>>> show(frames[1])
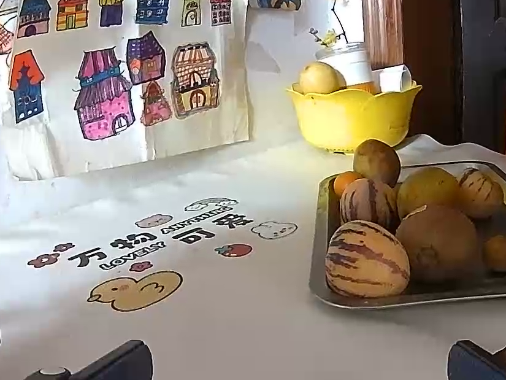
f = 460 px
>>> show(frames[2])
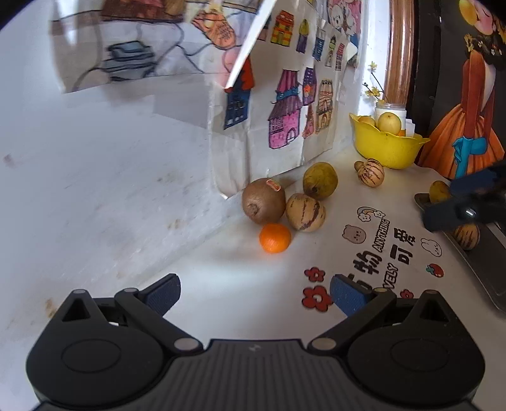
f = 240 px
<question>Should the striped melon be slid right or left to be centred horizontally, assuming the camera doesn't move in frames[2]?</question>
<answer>left</answer>
